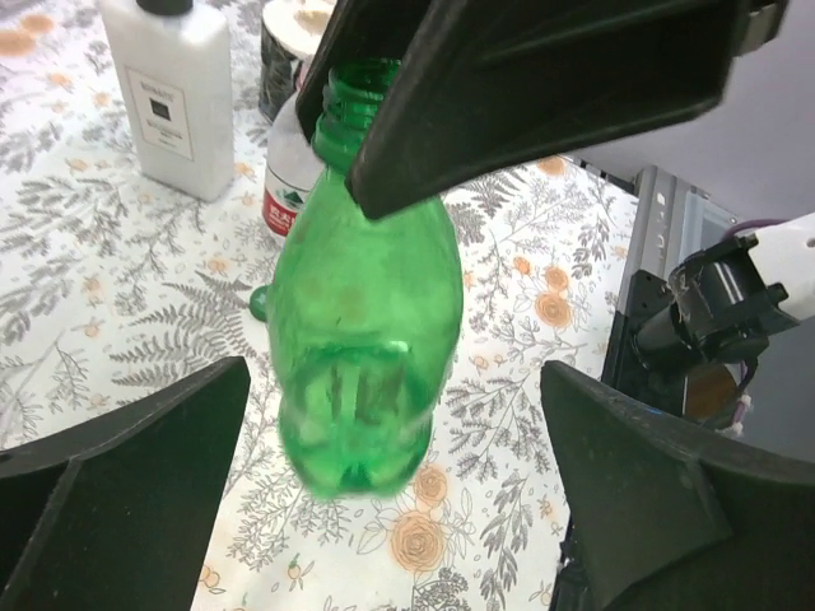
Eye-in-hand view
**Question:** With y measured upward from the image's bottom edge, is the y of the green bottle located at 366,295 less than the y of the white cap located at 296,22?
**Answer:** yes

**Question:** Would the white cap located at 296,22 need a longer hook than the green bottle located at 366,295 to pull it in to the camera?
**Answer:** yes

